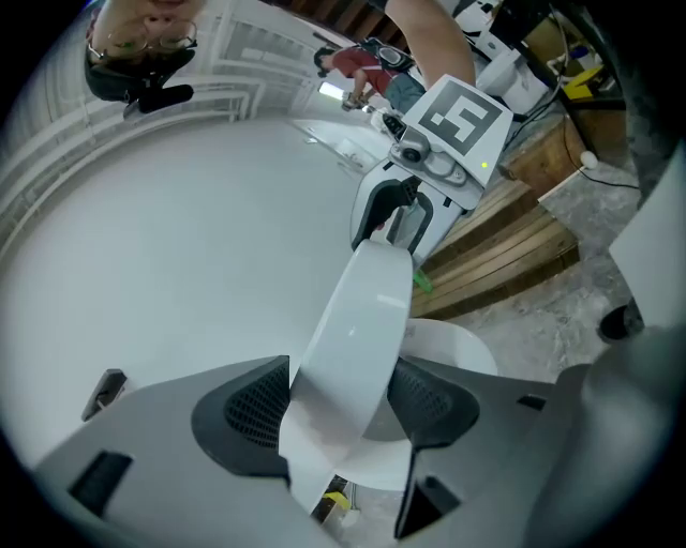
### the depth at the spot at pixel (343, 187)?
approximately 150.8 centimetres

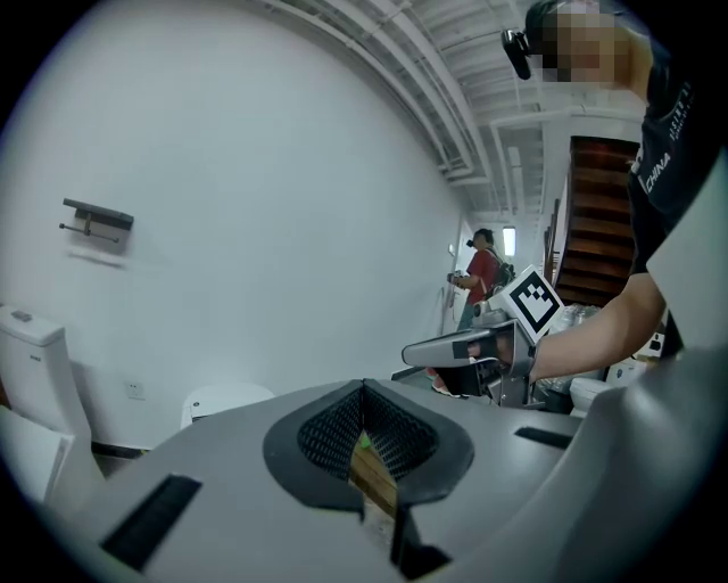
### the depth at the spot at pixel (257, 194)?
approximately 59.3 centimetres

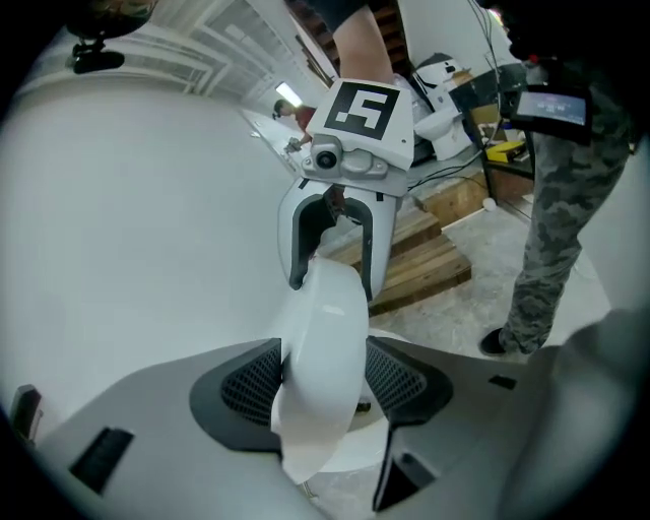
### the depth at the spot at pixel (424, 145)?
approximately 137.7 centimetres

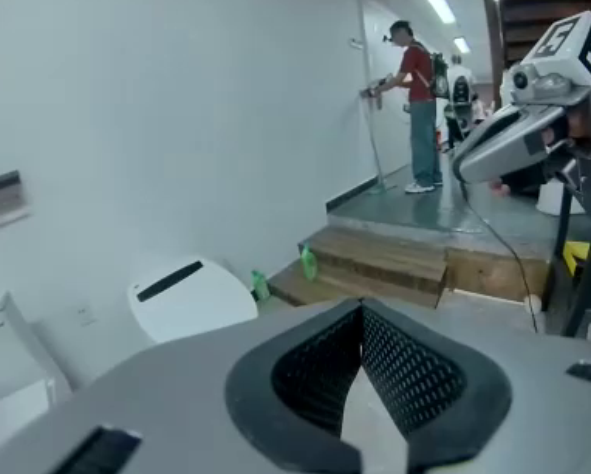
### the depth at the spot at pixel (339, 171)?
approximately 201.0 centimetres

